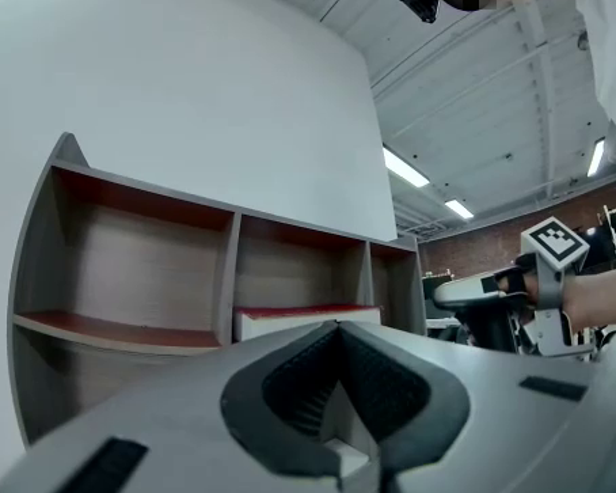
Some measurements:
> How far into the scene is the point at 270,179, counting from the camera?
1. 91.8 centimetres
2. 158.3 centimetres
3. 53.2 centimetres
3
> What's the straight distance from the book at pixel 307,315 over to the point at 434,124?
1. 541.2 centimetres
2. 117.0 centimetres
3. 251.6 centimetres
3
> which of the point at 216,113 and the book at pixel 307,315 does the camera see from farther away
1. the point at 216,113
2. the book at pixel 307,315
1
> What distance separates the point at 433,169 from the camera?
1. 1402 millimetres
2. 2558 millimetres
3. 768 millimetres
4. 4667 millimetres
2
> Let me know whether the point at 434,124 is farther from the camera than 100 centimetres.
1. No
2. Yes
2
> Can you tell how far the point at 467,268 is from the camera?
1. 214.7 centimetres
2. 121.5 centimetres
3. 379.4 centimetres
3
